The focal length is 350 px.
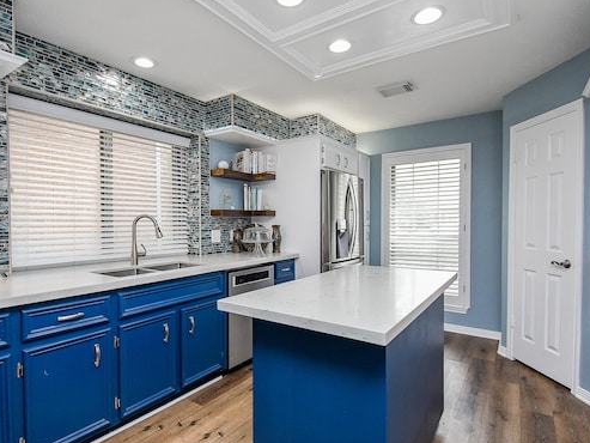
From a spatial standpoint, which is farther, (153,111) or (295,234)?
(295,234)

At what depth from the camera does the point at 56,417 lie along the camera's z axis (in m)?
1.74

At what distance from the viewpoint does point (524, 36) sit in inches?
96.5

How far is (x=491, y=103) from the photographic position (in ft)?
12.3

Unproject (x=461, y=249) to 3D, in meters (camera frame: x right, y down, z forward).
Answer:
(1.88, 0.33, 4.12)

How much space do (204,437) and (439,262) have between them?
3.26m

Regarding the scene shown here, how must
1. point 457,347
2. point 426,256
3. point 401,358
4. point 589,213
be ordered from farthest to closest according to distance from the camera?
point 426,256, point 457,347, point 589,213, point 401,358

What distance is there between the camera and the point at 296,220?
3.65 m

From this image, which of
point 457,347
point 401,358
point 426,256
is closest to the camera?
point 401,358

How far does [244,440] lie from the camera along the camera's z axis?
2.00 m

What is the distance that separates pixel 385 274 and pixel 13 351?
6.68 ft

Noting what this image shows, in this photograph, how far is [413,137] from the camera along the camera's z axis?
14.5 feet

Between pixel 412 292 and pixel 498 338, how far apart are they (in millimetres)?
2927

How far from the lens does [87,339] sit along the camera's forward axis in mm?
1876

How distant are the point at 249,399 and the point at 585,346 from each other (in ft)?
7.94

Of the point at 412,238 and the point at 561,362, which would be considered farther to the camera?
the point at 412,238

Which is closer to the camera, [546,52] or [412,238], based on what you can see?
[546,52]

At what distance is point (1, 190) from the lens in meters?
2.02

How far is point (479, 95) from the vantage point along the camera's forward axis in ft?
11.5

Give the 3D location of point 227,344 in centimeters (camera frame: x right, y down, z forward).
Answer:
(-55, 101, 283)

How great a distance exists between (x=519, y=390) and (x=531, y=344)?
55cm

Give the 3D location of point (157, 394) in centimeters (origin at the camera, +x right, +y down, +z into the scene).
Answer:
(-91, 114, 224)

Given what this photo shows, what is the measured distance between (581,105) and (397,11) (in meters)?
1.57
